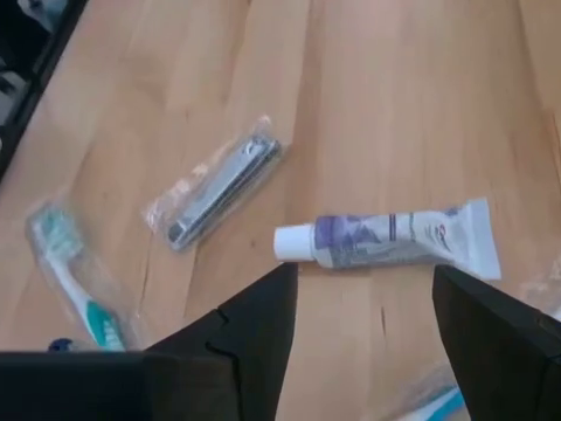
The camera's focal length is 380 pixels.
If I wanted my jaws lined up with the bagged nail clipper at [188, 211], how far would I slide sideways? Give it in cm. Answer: 9.0 centimetres to the left to line up with the bagged nail clipper at [188, 211].
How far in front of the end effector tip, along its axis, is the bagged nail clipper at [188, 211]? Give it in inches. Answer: 3.8 inches in the pointing direction.
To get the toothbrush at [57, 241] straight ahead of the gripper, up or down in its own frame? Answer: In the gripper's own frame, pointing straight at the toothbrush at [57, 241] requires the gripper to move down.
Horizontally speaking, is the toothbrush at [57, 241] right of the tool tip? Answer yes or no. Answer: No
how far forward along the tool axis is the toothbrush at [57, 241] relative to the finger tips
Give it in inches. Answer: 3.5 inches.
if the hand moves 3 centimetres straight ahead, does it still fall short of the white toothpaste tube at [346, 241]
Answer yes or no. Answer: Yes
